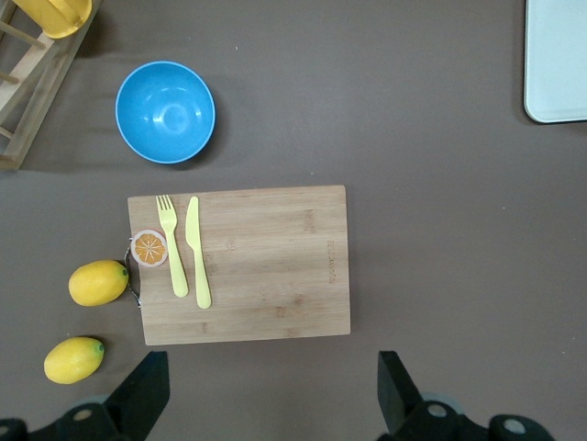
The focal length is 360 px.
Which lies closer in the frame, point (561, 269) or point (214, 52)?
point (214, 52)

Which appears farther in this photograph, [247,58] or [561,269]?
[561,269]

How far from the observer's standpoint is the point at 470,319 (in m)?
0.582

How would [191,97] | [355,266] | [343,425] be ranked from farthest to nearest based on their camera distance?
[343,425] → [355,266] → [191,97]

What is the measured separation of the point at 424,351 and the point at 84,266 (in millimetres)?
548

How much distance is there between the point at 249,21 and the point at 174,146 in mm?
212

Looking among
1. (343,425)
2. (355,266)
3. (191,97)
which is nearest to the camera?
(191,97)

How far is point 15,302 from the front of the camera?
1.856 ft

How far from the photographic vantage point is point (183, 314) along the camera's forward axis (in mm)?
561

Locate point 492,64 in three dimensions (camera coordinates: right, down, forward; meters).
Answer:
(0.295, -0.240, 0.529)

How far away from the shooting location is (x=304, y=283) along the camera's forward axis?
557 millimetres

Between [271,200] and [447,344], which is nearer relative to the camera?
[271,200]

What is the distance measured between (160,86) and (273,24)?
0.188 metres

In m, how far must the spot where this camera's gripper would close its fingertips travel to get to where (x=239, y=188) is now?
0.408

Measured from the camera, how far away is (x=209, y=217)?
0.540 meters

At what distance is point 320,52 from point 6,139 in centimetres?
48.5

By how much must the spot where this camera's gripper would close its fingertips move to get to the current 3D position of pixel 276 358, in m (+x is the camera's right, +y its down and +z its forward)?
(-0.023, 0.159, 0.421)

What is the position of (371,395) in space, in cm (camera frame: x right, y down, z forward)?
(12.7, 28.9, 59.7)

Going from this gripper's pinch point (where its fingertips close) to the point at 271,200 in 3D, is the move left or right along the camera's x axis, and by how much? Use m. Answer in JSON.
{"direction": "left", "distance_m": 0.028}

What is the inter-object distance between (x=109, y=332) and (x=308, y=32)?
22.13 inches

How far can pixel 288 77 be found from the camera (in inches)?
20.75

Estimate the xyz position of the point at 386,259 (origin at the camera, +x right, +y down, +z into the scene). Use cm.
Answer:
(14.4, 5.6, 56.6)

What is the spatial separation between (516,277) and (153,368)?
60.3 centimetres

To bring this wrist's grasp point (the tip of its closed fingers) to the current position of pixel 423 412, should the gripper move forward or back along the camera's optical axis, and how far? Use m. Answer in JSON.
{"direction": "back", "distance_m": 0.061}

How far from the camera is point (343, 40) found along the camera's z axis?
0.521m

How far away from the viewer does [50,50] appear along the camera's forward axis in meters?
0.466

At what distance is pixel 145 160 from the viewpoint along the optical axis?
21.25 inches
